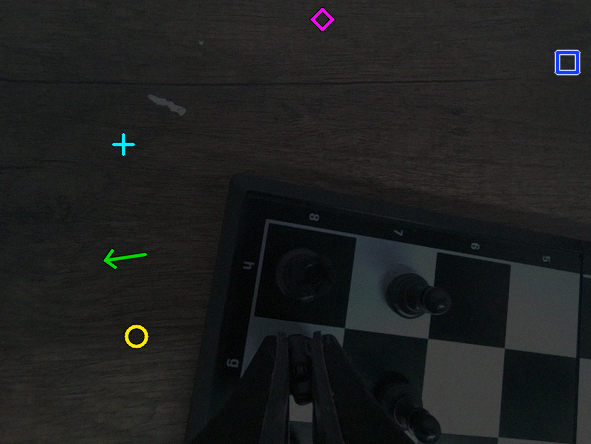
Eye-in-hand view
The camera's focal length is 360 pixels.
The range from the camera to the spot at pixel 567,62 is 174 mm.
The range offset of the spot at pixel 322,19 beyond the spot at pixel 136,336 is 25 mm.
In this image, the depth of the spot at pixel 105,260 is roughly 129 mm.
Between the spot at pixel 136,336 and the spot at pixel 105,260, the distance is 29 mm.
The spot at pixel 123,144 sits 134 mm from the camera.
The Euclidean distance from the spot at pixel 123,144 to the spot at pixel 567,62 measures 206 mm.
